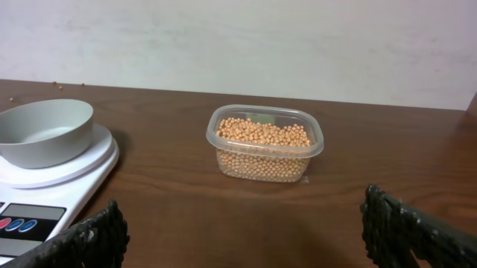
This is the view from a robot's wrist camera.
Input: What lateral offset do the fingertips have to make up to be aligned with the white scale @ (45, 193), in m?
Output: That's 0.226 m left.
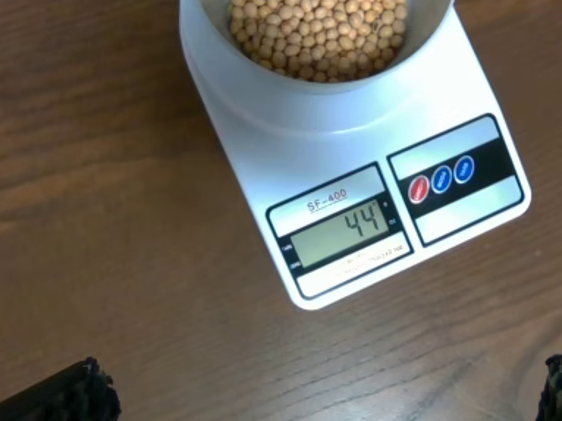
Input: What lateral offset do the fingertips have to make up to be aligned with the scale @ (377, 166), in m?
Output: That's 0.026 m right.
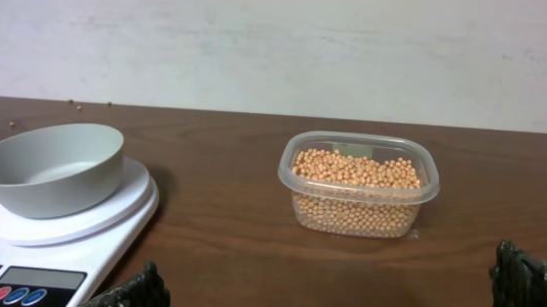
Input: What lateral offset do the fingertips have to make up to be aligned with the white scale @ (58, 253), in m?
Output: That's 0.226 m left.
